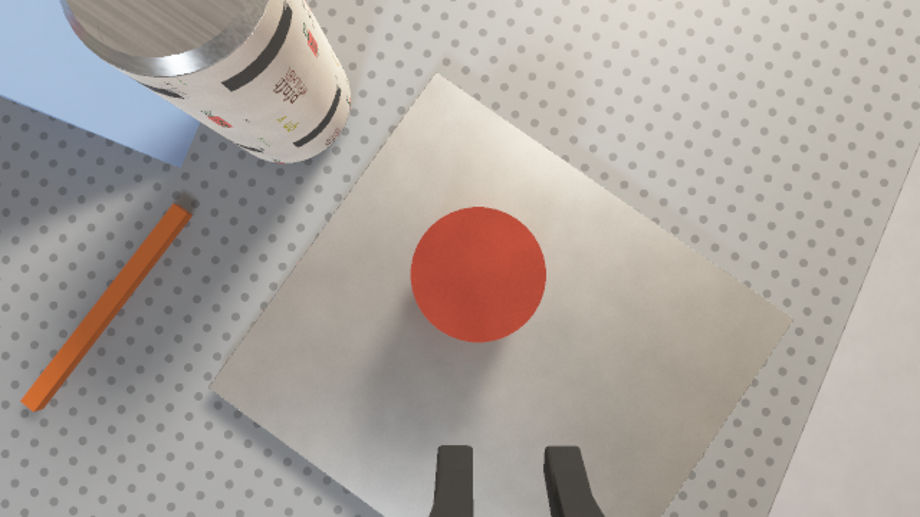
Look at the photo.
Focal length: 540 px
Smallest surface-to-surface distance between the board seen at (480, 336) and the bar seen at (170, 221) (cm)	6.2 centimetres
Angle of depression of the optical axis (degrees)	87°
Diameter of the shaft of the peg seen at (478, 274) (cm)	5.2 centimetres
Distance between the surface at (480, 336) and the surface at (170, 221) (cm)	17.4 centimetres
